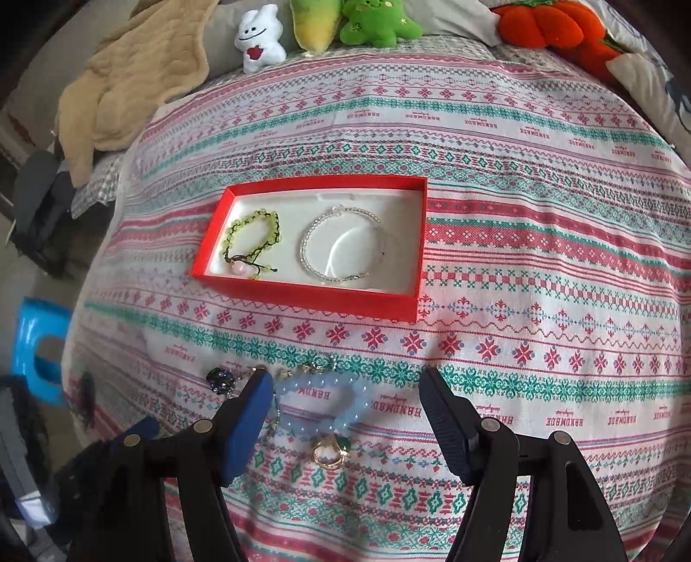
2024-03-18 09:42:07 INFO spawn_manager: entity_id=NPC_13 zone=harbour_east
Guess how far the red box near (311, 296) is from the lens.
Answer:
Approximately 177 mm
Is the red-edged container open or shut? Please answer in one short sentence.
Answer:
The container is open.
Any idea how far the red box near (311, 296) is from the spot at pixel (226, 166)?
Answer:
Approximately 241 mm
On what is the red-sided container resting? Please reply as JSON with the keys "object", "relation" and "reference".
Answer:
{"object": "red-sided container", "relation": "on", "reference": "patterned cloth"}
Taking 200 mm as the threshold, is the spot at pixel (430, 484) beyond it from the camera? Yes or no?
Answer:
No
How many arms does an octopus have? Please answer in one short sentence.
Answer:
An octopus has eight arms.
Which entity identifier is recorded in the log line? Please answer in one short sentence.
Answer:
The recorded entity identifier is NPC_13.
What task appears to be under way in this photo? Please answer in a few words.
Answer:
Sorting jewellery into a box
